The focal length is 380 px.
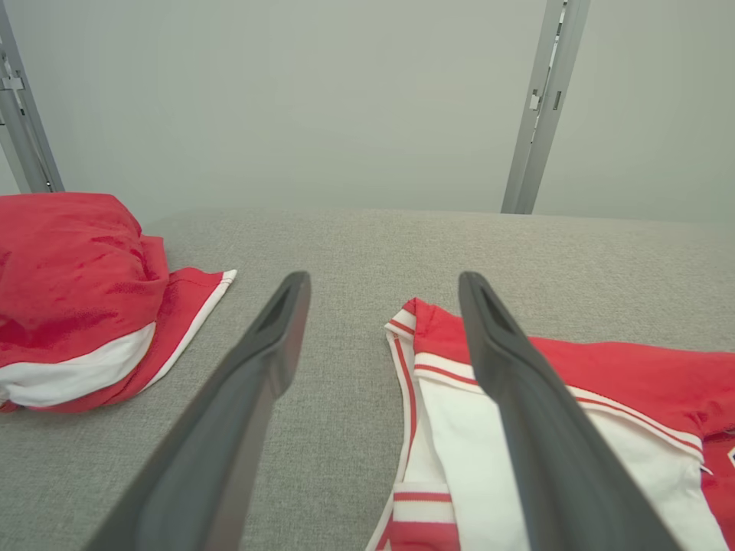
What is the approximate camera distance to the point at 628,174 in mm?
793

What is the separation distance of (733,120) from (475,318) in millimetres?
1024

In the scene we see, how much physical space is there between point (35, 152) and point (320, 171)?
0.562m

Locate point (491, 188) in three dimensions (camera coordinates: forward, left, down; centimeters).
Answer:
(81.0, -27.1, -19.1)

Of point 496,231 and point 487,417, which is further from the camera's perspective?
point 496,231

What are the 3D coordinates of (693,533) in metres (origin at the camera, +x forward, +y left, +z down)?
(0.178, -0.161, 0.128)

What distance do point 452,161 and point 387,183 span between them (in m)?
0.143

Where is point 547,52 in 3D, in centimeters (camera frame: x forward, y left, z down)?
(66.7, -33.3, -41.4)

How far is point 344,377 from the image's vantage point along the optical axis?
10.23 inches

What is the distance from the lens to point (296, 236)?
429 mm

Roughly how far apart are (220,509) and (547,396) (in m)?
0.059

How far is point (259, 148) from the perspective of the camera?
75.7cm

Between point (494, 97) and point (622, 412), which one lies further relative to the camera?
point (494, 97)

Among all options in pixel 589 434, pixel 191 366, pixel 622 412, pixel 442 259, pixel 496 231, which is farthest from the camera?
pixel 496 231

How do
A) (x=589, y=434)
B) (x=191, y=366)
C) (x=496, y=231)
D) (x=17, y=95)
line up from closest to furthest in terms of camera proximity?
(x=589, y=434)
(x=191, y=366)
(x=496, y=231)
(x=17, y=95)

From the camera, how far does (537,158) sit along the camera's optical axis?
777 mm

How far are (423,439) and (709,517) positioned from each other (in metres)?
0.148

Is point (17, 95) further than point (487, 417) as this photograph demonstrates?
Yes

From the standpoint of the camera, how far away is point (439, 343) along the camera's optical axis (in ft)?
0.814

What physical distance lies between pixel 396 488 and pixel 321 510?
0.148ft

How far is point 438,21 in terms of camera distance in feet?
2.097

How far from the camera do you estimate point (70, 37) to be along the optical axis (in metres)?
0.637

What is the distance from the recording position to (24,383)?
0.210 meters
